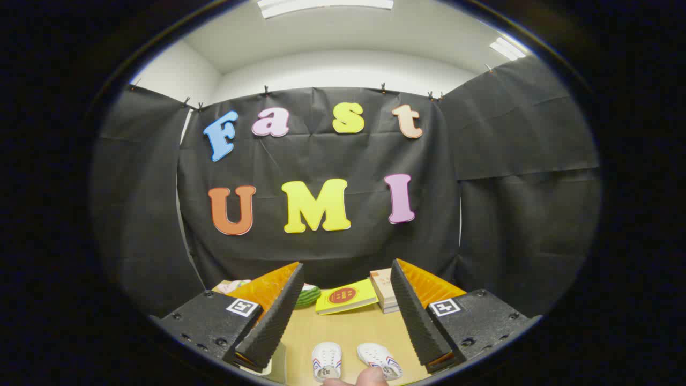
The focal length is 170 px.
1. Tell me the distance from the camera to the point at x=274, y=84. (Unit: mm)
I'd estimate 988 mm.
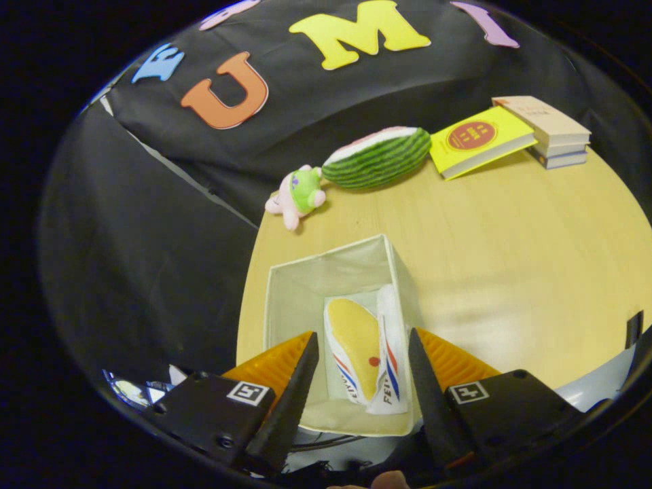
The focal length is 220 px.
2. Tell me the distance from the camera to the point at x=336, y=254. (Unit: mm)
I'd estimate 302 mm.
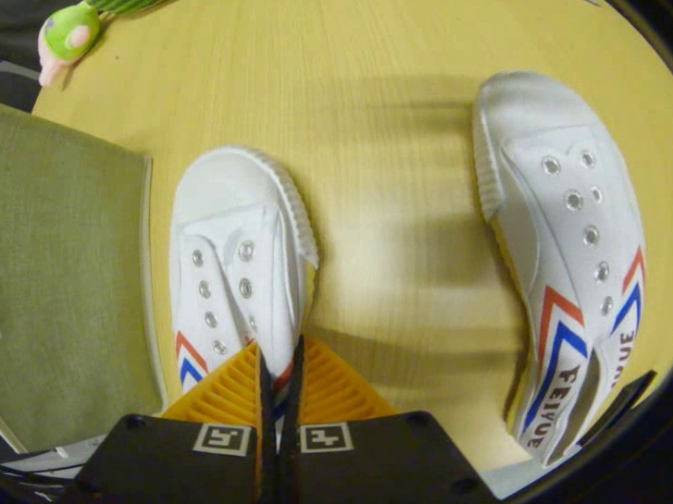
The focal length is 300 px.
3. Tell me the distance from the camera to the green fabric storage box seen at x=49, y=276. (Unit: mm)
I'd estimate 127 mm.
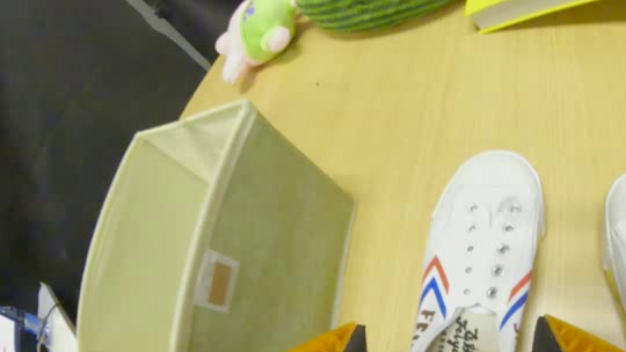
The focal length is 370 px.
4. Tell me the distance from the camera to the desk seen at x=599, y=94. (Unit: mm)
I'd estimate 282 mm.
